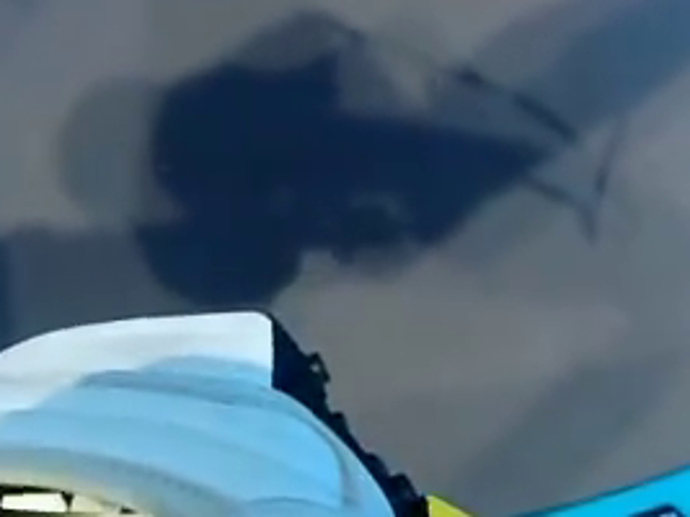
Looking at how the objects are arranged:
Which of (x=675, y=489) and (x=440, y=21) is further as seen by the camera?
(x=675, y=489)

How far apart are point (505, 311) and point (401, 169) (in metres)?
0.136

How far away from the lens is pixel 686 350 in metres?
0.437

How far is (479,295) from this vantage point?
1.323 ft

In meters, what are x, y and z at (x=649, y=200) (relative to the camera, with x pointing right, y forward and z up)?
(0.255, 0.409, 0.053)

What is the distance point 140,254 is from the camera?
1.214ft

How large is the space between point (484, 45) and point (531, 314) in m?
0.210

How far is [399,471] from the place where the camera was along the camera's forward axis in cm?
41.9

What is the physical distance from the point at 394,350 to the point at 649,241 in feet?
0.782

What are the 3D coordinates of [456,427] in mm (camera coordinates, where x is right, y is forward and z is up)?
(88, 418, -136)

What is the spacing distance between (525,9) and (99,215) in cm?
34.9

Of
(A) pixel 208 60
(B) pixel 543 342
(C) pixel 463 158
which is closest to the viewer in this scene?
(A) pixel 208 60

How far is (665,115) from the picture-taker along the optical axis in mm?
399

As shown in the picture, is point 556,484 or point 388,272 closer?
point 388,272

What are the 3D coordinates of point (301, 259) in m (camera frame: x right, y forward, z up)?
(-0.031, 0.384, -0.001)

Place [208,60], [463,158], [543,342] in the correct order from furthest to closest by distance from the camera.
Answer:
[543,342]
[463,158]
[208,60]

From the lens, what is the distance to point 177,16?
1.138 ft

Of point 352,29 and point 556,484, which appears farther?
point 556,484

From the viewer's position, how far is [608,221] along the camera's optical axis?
40.7 cm

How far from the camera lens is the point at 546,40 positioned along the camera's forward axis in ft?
1.242

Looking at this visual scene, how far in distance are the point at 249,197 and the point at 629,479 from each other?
1.431 ft

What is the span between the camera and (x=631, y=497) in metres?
0.439

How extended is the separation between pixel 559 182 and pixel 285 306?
0.746ft
